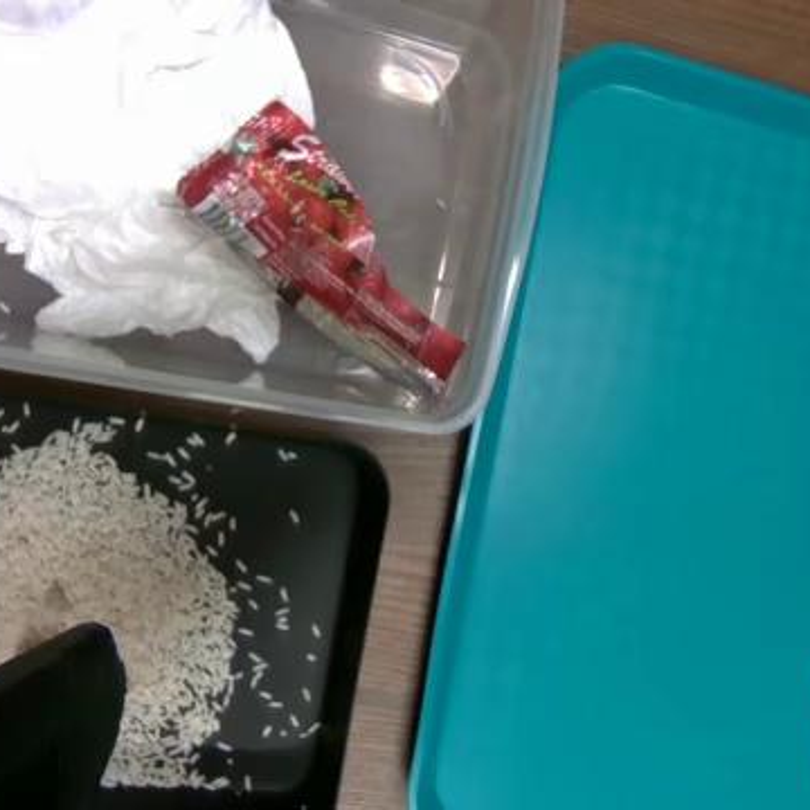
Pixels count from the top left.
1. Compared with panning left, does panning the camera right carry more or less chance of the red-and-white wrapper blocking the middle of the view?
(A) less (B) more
A
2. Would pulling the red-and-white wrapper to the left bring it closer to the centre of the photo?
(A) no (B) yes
A
